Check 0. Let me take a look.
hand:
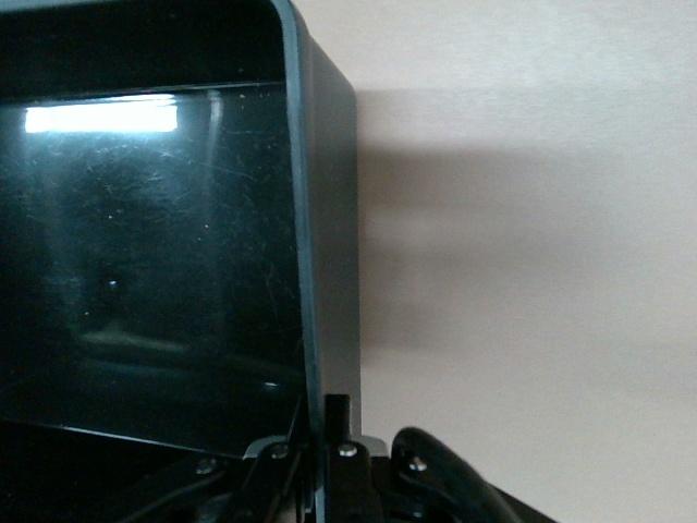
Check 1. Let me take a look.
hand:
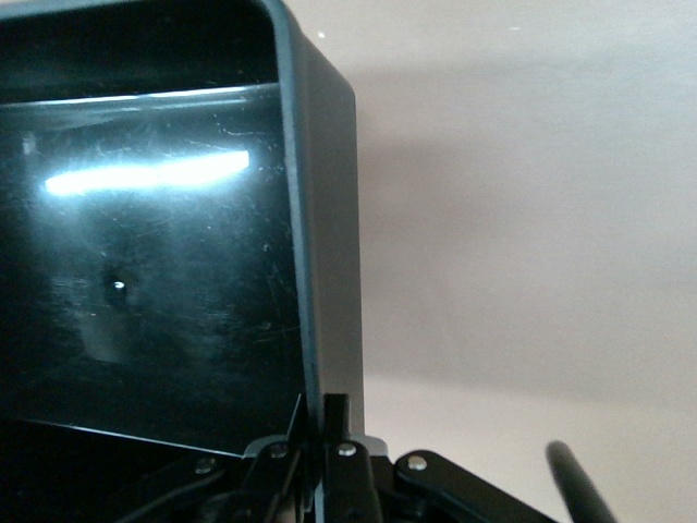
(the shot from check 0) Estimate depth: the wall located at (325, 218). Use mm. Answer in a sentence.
I'd say 128 millimeters.
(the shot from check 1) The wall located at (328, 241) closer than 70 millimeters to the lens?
No
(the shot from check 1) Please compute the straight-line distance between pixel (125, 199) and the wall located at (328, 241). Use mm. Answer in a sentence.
It's about 159 millimeters.
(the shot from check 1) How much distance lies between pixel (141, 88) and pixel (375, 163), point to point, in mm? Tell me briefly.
Roughly 184 millimeters.
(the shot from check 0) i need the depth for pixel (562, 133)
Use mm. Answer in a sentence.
That's 207 millimeters.
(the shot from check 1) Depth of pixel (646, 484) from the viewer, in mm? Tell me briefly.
About 359 millimeters from the camera.
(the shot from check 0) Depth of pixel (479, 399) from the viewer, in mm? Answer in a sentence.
The camera is 261 millimeters from pixel (479, 399).
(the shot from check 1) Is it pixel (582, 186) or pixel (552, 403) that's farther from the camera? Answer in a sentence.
Pixel (552, 403) is the farther one.
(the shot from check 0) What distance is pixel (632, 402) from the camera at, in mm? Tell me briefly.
About 236 millimeters from the camera.
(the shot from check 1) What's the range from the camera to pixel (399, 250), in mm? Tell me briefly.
Roughly 359 millimeters.
